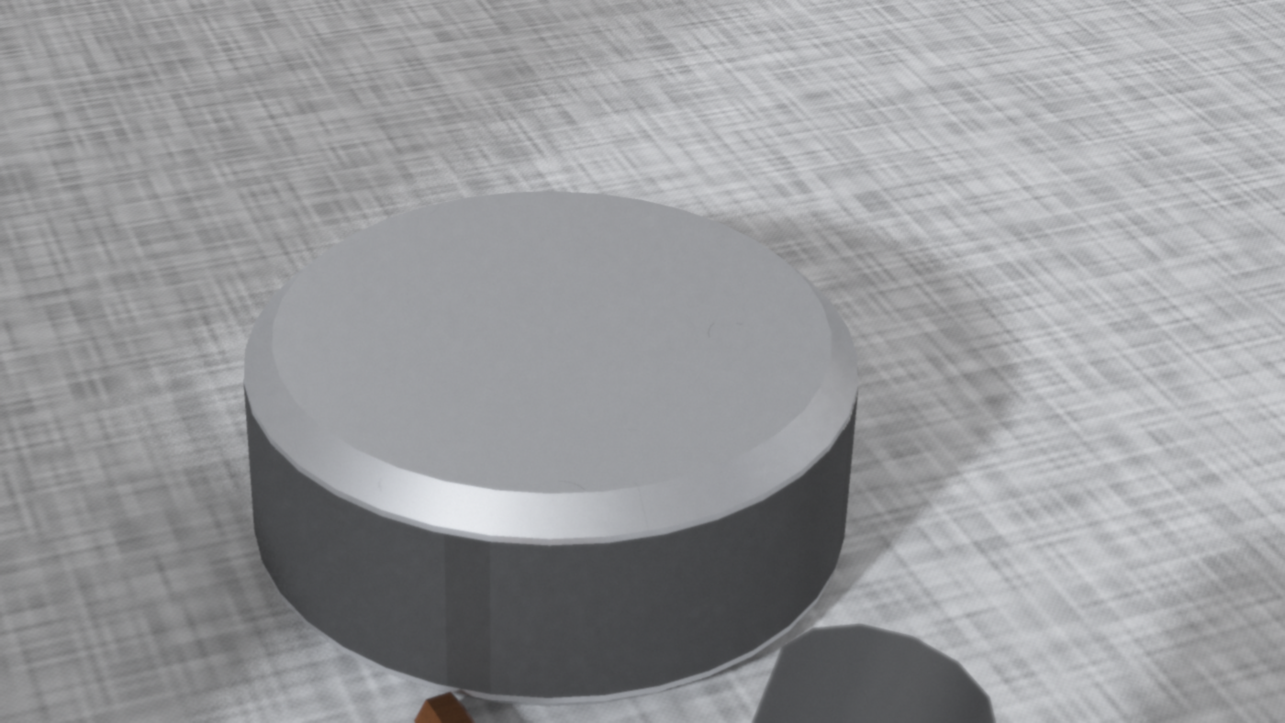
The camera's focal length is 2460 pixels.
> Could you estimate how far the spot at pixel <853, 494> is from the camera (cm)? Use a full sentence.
The spot at pixel <853, 494> lies at roughly 36.8 cm from the camera.
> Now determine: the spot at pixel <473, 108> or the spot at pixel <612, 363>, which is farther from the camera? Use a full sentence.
Ranking the spot at pixel <473, 108> and the spot at pixel <612, 363> by depth, the farther comes out as the spot at pixel <473, 108>.
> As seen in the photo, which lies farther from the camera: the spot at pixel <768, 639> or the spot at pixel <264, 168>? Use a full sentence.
When the spot at pixel <768, 639> and the spot at pixel <264, 168> are compared by camera distance, the farther is the spot at pixel <264, 168>.
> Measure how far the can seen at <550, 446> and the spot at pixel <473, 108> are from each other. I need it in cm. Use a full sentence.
The can seen at <550, 446> and the spot at pixel <473, 108> sit about 16.5 cm from each other.
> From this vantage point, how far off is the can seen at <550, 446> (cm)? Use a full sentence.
The can seen at <550, 446> appears at a camera distance of 31.6 cm.
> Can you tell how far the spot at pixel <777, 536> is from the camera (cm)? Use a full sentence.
Relative to the camera, the spot at pixel <777, 536> sits at a depth of 32.2 cm.
